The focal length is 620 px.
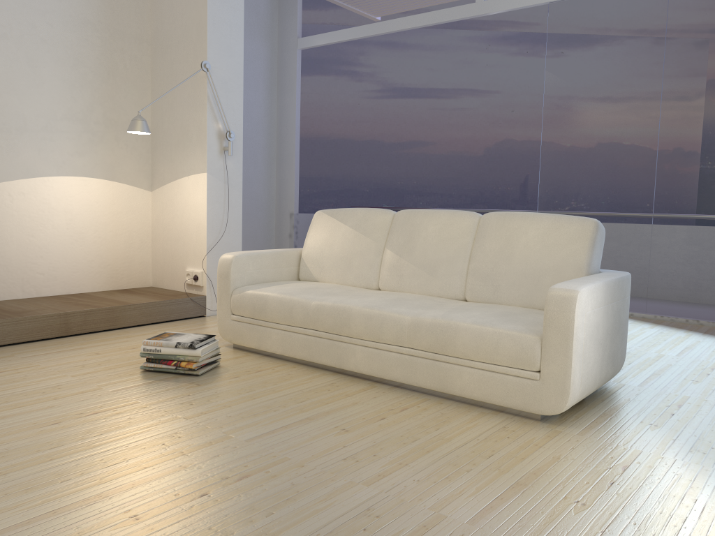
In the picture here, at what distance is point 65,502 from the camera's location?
1.75m

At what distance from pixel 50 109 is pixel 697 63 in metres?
4.90

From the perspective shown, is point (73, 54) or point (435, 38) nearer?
point (73, 54)

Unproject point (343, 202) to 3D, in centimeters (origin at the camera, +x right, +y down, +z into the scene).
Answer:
(-25, -117, 1100)

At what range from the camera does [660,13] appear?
16.5 feet

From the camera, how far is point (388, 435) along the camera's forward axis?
7.67 ft

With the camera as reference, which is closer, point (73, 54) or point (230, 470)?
point (230, 470)

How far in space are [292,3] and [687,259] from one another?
17.2 ft

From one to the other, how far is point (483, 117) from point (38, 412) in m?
9.70

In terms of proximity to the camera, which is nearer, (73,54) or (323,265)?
(323,265)

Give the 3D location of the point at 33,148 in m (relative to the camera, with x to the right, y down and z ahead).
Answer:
(-2.25, -0.83, 4.31)

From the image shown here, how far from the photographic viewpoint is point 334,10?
1108 cm

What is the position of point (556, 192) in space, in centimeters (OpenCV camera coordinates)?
(181, -68, 563)

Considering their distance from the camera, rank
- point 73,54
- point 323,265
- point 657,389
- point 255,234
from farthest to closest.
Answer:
point 255,234
point 73,54
point 323,265
point 657,389

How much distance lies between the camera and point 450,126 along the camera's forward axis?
10.9m

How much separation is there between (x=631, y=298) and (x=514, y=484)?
3834 millimetres

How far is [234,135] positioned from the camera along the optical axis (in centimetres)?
471

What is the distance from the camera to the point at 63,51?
174 inches

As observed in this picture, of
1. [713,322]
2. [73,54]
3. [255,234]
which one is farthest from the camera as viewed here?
[255,234]

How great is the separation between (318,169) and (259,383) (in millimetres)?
8282

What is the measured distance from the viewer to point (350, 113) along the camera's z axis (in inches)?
427

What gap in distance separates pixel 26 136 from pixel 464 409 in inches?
138

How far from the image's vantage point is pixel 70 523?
1.64 meters
